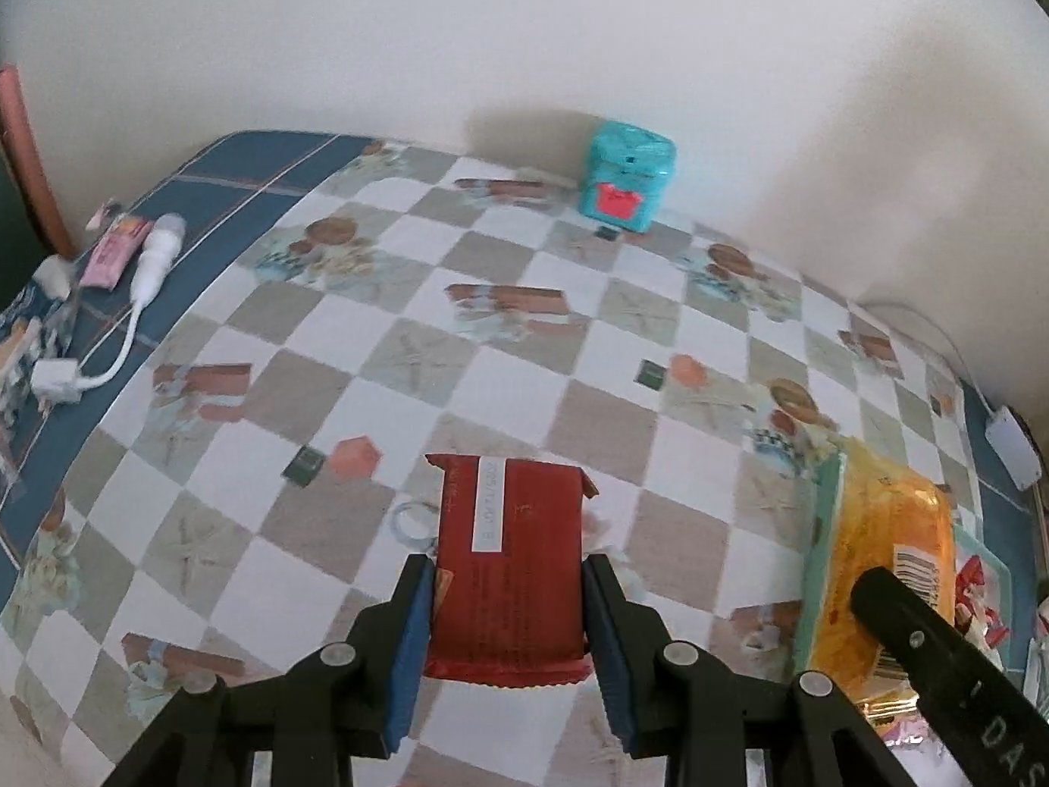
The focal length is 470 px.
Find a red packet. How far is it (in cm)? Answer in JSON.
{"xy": [506, 603], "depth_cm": 10.4}
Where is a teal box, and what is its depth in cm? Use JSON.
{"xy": [628, 171], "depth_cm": 34.9}
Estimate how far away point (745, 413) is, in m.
0.32
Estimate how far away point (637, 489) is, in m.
0.28
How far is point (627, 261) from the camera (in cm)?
38.6
